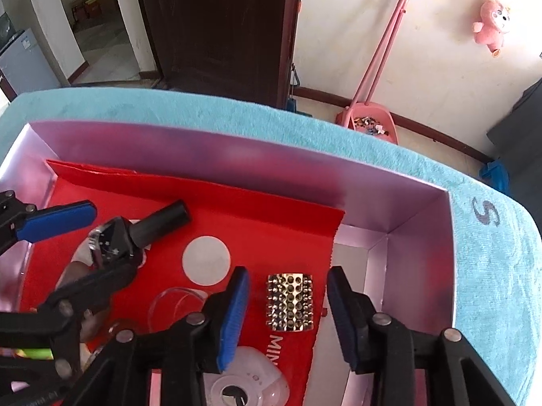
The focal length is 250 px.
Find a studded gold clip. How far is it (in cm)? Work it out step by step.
Position in the image: (291, 301)
Edge pixels: (267, 302), (313, 302)
Apparent size = 313 - 267 = 46 px
True size ~ 2.3 cm
Distance from the camera = focal length * true size / apparent size = 250 * 2.3 / 46 = 12.5 cm
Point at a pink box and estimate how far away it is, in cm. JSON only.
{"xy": [418, 209], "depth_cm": 12.2}
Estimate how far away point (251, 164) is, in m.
0.120
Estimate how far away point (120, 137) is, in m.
0.114
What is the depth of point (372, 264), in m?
0.155
